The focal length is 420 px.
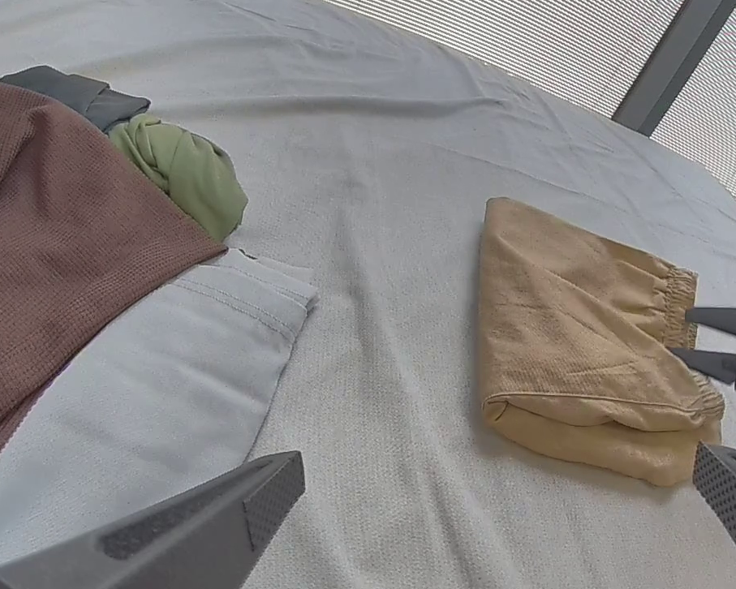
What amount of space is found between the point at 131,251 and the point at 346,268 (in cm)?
15.4

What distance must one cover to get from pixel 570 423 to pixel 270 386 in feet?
0.62

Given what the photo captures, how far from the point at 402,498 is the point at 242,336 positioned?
0.413ft

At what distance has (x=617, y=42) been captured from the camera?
103.6 cm

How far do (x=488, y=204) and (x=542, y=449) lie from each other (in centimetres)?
26.0

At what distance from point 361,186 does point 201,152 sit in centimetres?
16.1

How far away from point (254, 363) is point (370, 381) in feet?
0.24

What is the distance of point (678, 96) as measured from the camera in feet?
3.45

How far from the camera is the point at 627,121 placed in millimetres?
1174

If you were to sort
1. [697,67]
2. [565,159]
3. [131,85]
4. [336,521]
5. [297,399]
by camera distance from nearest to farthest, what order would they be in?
1. [336,521]
2. [297,399]
3. [131,85]
4. [565,159]
5. [697,67]

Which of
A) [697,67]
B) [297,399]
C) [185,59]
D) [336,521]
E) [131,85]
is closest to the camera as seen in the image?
[336,521]

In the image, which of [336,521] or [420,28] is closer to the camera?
[336,521]

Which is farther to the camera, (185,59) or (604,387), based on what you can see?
(185,59)

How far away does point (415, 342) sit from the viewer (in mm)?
303

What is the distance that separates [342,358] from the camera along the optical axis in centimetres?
28.0

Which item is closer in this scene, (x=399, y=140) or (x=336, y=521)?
(x=336, y=521)

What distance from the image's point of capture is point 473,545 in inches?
8.41

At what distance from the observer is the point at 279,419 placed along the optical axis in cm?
24.1

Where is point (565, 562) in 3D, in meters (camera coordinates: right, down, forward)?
(0.108, 0.167, 0.213)

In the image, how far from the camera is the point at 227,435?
0.22 metres

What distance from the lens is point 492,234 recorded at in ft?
1.23

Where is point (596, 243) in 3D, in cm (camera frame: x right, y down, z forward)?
(23.7, -5.1, 39.4)

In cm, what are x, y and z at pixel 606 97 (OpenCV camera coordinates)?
(79.4, -68.0, 117.8)
